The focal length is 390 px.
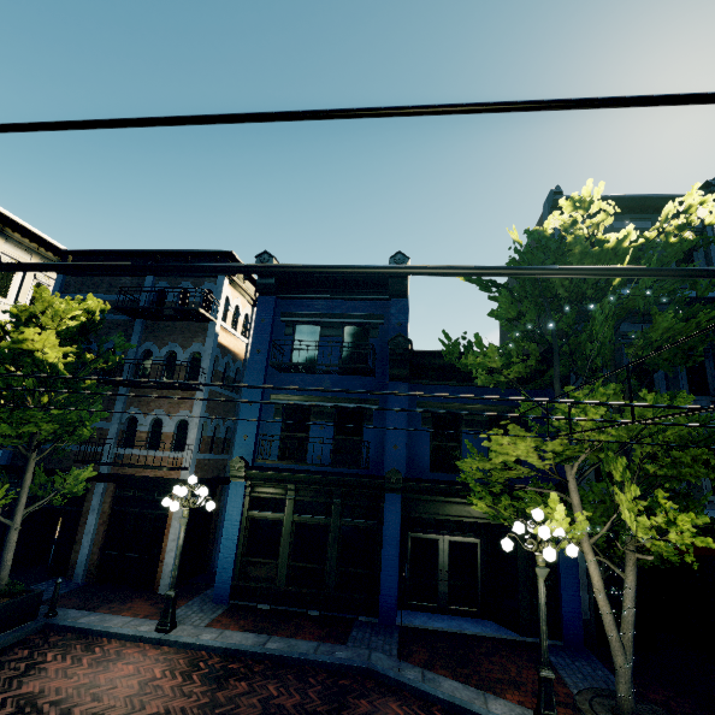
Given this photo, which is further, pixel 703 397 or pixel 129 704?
pixel 703 397

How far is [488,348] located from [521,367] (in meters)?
0.94

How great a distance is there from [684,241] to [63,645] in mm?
17283

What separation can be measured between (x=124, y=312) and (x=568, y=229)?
48.3 ft

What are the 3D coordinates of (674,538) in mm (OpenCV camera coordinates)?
(5702, 3253, 6822)

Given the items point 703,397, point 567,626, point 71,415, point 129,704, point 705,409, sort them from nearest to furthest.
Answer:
point 705,409
point 129,704
point 71,415
point 567,626
point 703,397

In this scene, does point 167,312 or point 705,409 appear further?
point 167,312

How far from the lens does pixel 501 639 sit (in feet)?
34.5

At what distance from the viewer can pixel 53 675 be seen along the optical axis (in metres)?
7.96

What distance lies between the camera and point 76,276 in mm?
16149

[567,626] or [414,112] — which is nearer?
[414,112]

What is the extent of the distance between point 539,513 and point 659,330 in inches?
183

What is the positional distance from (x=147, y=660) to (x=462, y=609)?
851 cm

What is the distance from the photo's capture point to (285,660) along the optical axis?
893 centimetres

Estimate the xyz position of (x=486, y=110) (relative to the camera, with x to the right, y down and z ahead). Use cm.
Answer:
(39, -75, 115)

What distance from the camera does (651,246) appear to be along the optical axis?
892cm

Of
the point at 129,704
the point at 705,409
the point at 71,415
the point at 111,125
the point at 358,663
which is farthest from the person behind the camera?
the point at 71,415

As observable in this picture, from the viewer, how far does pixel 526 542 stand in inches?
309

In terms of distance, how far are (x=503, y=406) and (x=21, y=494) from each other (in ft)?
43.7

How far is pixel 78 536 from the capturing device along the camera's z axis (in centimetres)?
1328

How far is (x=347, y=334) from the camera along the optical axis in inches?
546

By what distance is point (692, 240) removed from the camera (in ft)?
29.3

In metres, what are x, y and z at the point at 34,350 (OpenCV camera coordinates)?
(-7.47, -0.16, 9.10)
